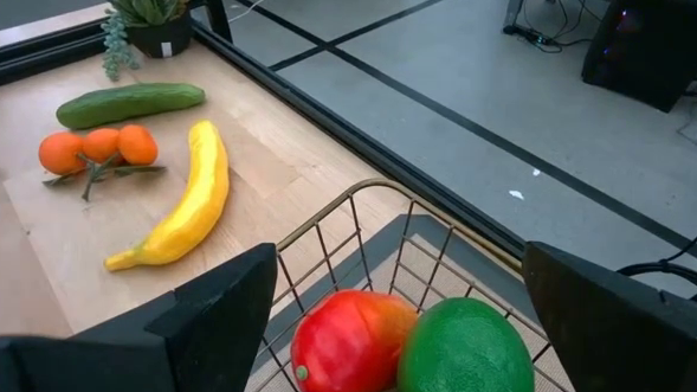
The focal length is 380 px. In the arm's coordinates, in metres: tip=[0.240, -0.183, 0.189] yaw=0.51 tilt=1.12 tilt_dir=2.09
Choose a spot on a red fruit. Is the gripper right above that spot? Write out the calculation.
Red fruit: pixel (352, 333)
Where the gripper would land: (384, 387)
Gap right in the image ≈ -0.017 m
Gap up in the image ≈ 0.023 m
Image right, in the arm's axes = (cos(yaw), sin(yaw)) = (cos(0.51), sin(0.51)) = (0.873, 0.488)
Image up, in the arm's axes = (-sin(yaw), cos(yaw)) = (-0.488, 0.873)
Move = gap right · image right + gap up · image up = -0.017 · (0.873, 0.488) + 0.023 · (-0.488, 0.873) = (-0.026, 0.012) m
Target = tip + move = (0.240, -0.183) + (-0.026, 0.012) = (0.214, -0.171) m
Distance to move = √((-0.026)² + 0.012²) = 0.029 m
Lined up (within 0.02 m)? 0.029 ≥ 0.02, so no
